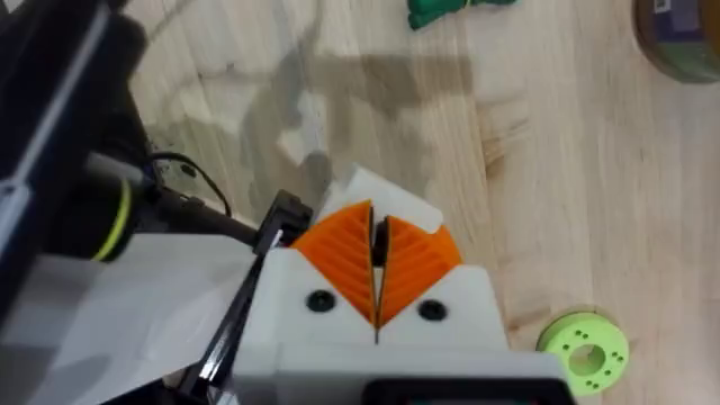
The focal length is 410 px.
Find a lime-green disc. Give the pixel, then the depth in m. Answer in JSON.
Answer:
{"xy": [581, 344], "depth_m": 0.409}

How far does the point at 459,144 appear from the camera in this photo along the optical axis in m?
0.37

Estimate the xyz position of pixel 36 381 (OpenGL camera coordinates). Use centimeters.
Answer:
(-10.4, -5.9, -13.0)

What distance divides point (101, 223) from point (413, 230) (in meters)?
0.10

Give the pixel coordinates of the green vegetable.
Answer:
(451, 6)

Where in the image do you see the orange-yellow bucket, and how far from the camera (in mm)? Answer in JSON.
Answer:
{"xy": [686, 41], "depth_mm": 299}

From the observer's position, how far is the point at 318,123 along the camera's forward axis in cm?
36.3

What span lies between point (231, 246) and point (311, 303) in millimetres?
105

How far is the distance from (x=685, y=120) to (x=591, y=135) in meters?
0.09

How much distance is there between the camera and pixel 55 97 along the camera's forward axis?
0.09m

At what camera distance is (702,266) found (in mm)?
417

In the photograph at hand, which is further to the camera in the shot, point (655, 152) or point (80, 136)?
point (655, 152)

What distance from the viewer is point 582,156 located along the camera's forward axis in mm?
381

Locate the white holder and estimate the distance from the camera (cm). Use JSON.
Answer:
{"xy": [377, 188], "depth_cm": 16.7}

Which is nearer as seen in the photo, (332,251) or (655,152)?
(332,251)

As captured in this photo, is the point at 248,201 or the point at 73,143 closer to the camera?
the point at 73,143

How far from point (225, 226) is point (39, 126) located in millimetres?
130

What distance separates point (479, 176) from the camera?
382mm

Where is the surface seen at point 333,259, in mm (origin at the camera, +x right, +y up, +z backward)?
(-10, -20, -131)

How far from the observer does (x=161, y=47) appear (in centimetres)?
34.3

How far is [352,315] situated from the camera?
0.11 metres
